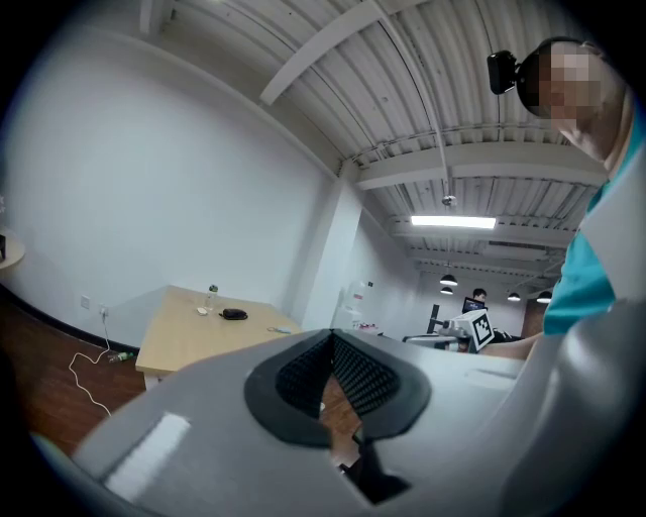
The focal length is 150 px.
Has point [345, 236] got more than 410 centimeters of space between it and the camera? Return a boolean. False
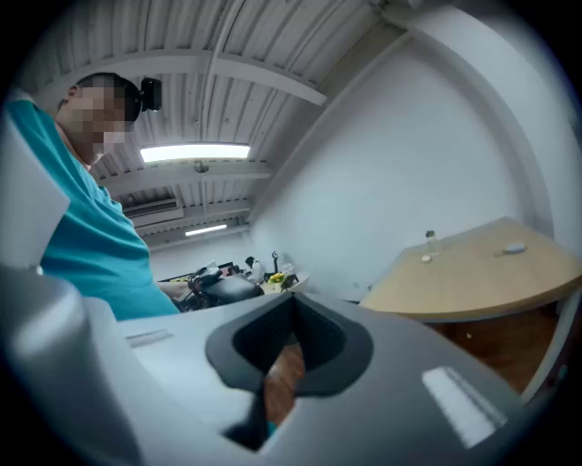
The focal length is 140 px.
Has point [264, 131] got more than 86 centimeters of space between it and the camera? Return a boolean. True
